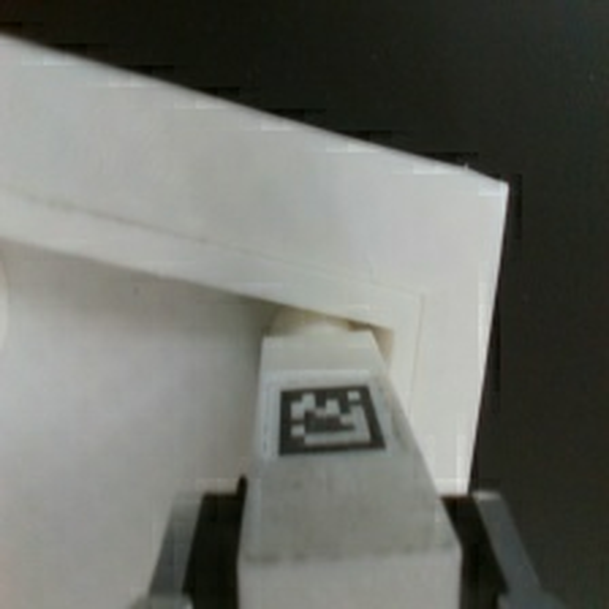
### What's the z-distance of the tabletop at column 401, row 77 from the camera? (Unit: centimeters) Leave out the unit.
13.8

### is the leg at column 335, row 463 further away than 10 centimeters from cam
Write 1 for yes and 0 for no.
0

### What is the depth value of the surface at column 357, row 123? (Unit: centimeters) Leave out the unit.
13.9

